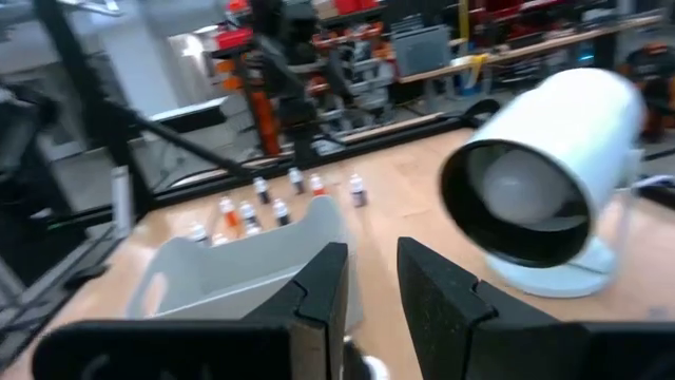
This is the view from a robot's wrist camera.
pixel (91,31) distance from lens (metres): 3.362
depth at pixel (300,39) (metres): 0.531
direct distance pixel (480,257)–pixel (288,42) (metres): 0.420
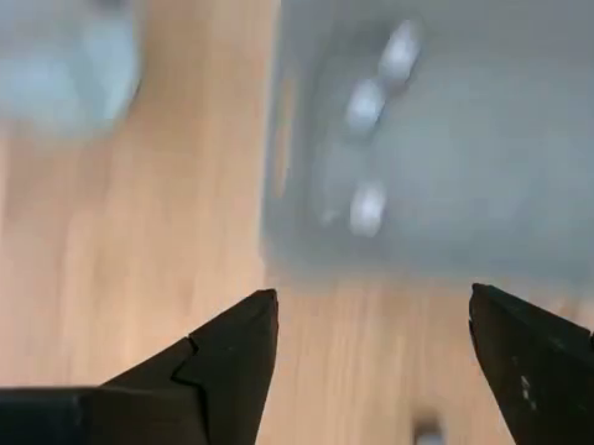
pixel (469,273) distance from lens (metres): 0.228
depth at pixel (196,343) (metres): 0.074
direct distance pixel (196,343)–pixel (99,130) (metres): 0.235
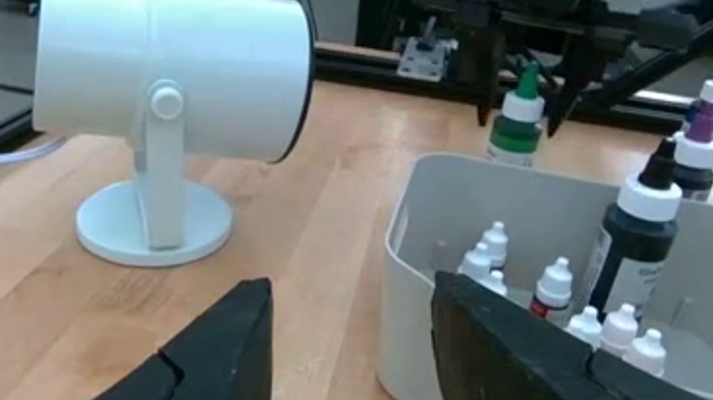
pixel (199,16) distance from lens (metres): 0.333
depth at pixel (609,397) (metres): 0.067
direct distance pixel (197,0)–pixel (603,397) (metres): 0.320
